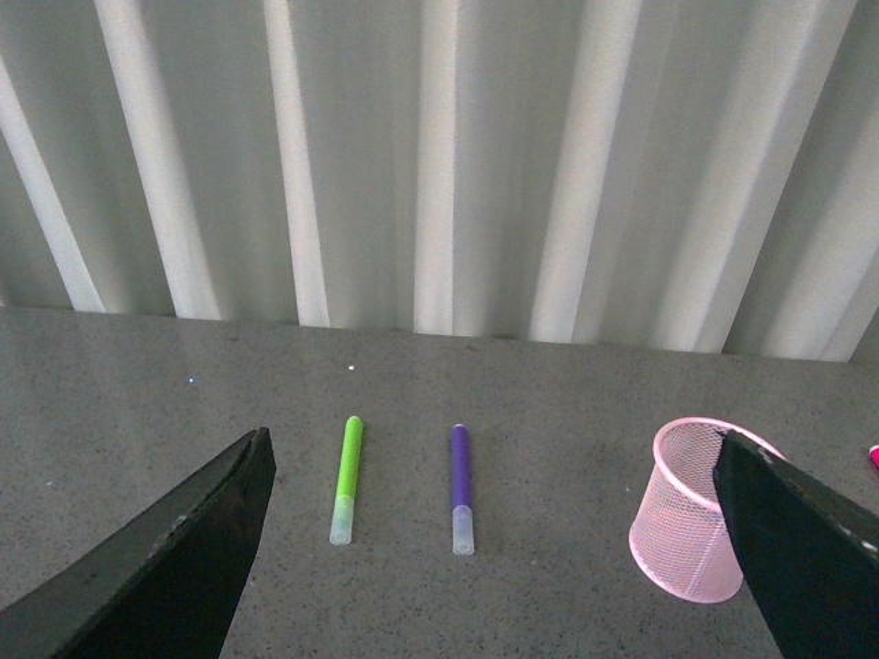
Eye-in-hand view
gripper line to the purple pen, vertical (wrist cam) = Down 27 centimeters.
remaining end effector advance to the purple pen = 24 centimeters.
